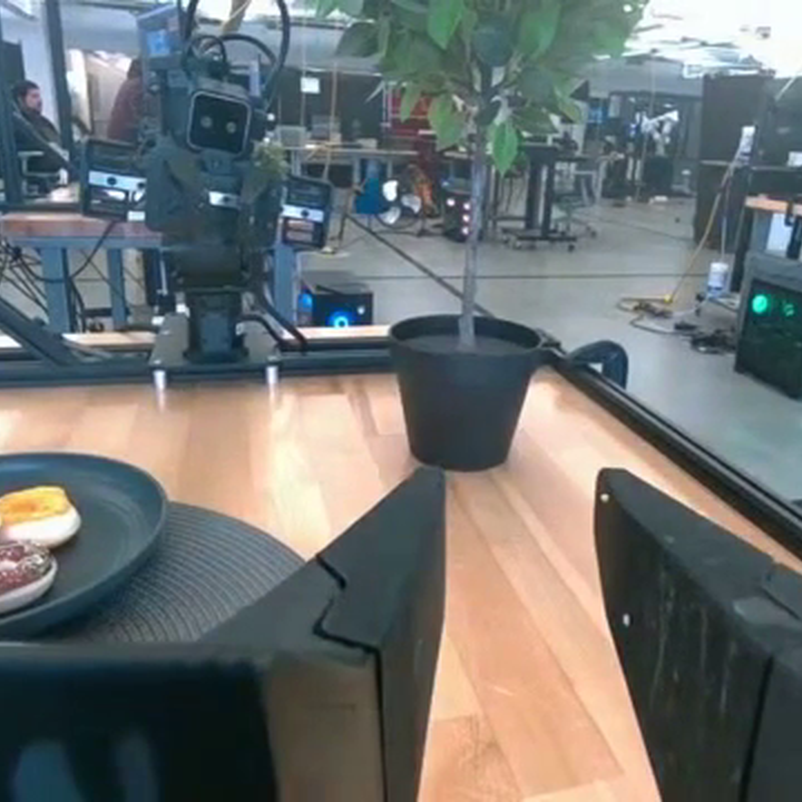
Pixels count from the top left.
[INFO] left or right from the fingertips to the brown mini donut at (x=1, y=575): left
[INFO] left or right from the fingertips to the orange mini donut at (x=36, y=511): left
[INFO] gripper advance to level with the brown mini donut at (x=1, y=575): 8 in
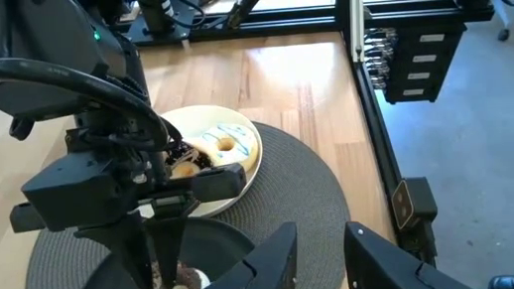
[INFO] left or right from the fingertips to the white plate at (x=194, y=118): left
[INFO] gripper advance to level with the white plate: 15 in
